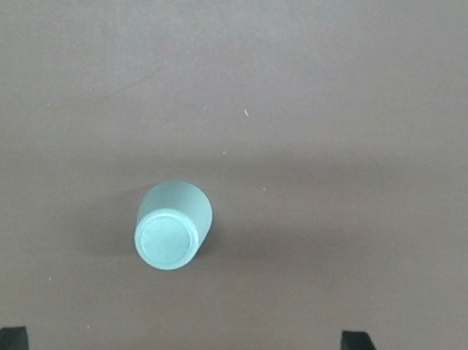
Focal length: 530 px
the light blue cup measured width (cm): 6.2
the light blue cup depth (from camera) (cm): 46.2
